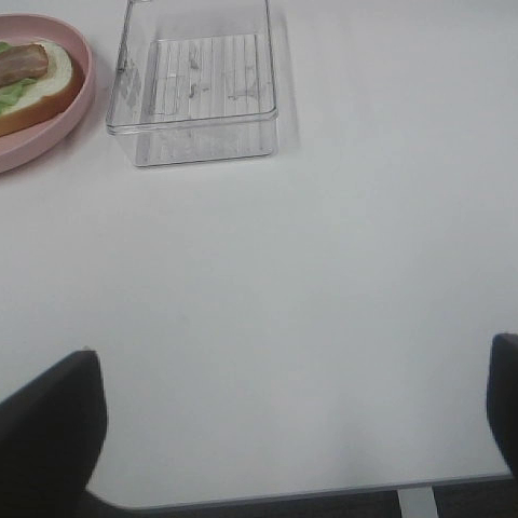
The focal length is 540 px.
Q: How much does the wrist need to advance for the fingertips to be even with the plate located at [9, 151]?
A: 13 in
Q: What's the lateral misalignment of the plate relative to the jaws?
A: left 8 in
